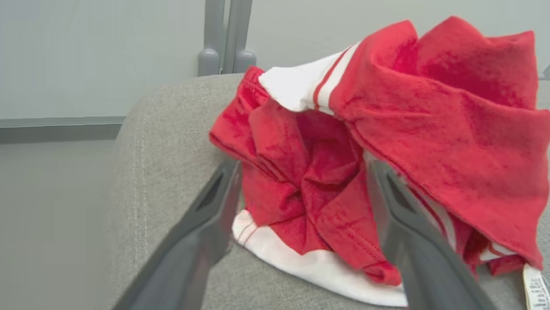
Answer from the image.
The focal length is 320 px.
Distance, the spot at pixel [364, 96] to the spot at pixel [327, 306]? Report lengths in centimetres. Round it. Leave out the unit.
12
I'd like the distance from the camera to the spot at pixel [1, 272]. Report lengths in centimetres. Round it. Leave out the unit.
49
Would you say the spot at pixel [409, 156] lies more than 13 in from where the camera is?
no
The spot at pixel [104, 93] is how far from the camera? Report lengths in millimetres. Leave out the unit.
612
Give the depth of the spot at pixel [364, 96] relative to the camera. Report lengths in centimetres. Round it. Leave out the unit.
15
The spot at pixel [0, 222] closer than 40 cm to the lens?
no
